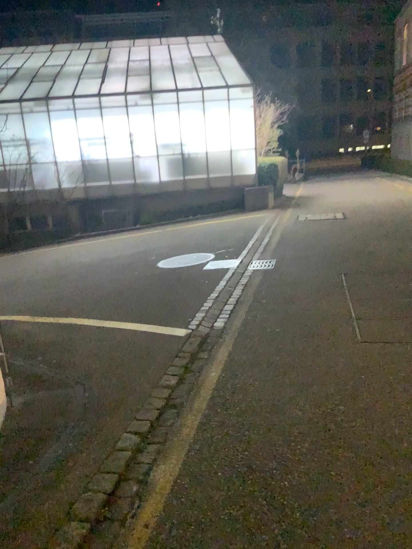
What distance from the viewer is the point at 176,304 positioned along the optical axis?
4.94 metres

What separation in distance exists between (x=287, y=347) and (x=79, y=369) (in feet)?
5.49

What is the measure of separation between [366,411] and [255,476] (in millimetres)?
855

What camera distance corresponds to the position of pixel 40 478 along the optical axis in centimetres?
235

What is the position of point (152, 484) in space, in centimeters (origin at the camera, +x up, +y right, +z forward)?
(-107, -26, 227)

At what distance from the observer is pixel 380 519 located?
192 centimetres

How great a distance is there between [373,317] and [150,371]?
208 centimetres

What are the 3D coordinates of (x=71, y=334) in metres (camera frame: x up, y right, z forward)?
(-0.63, -1.28, 4.38)

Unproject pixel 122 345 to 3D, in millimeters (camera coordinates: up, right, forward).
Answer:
(-679, -732, 4043)

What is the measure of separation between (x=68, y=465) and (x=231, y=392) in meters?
1.14

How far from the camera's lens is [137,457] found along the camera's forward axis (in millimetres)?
2494

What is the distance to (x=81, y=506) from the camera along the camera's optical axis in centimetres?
214

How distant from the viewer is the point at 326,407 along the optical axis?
2789 millimetres

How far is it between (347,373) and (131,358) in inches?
67.2

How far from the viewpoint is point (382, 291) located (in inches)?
189

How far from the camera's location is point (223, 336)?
13.5ft

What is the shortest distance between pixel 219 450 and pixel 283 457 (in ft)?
1.14

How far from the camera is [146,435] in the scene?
2.69 meters
